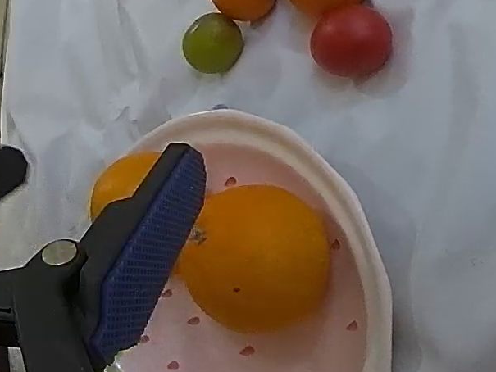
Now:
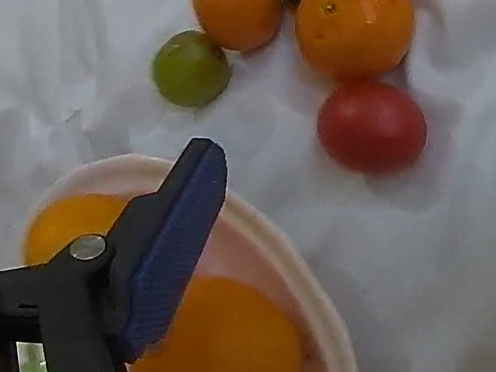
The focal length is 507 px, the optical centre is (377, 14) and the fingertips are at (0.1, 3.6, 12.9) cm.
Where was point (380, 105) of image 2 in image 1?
[353, 19]
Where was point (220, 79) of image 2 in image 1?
[237, 44]
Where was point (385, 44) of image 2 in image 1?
out of view
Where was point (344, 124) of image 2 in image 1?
[329, 38]
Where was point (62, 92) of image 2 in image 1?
[111, 98]
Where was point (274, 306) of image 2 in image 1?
[303, 203]
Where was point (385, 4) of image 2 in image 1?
out of view
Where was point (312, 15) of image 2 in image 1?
out of view
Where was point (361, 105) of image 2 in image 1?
[338, 22]
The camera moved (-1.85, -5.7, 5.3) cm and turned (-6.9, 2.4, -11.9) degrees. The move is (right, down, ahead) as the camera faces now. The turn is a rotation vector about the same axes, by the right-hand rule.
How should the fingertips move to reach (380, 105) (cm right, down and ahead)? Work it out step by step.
Match in image 1: (353, 19)
Lens distortion: small
Corrected for the turn = (353, 19) rotated by (6.9, -2.4, 11.9) degrees = (337, -49)
Disparity in y = -49 - 105 = -154 px
Pixels from centre = -49 - 14 = -63 px
Depth = (focal length * move down - pixels from centre * move ahead) / disparity = (507 * (-5.7) - (-63) * 5.3) / (-154) = (-2889.9 - (-333.9)) / (-154) = -2556 / (-154) = 16.6 cm
Right of the camera = (x - centre x) * depth / focal length = (380 - 377) * 16.6 / 507 = 0.1 cm
Down from the camera = (y - centre y) * depth / focal length = (105 - 14) * 16.6 / 507 = 3.0 cm
Offset = (right, down, depth) - fingertips = (0.1, 3.0, 16.6) - (0.1, 3.6, 12.9) = (0.0, -0.6, 3.7) cm
Would closing now pinch that exact spot? no
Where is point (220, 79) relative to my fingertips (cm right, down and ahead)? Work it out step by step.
Match in image 1: (237, 44)
Lens distortion: small
Corrected for the turn = (237, 44) rotated by (6.9, -2.4, 11.9) degrees = (217, -49)
Disparity in y = -49 - 79 = -128 px
Pixels from centre = -49 - 14 = -63 px
Depth = (focal length * move down - pixels from centre * move ahead) / disparity = (507 * (-5.7) - (-63) * 5.3) / (-128) = (-2889.9 - (-333.9)) / (-128) = -2556 / (-128) = 20.0 cm
Right of the camera: about -6.4 cm
Down from the camera: about 2.7 cm
Offset = (right, down, depth) - fingertips = (-6.4, 2.7, 20.0) - (0.1, 3.6, 12.9) = (-6.5, -0.9, 7.1) cm
Would closing now pinch that exact spot? no
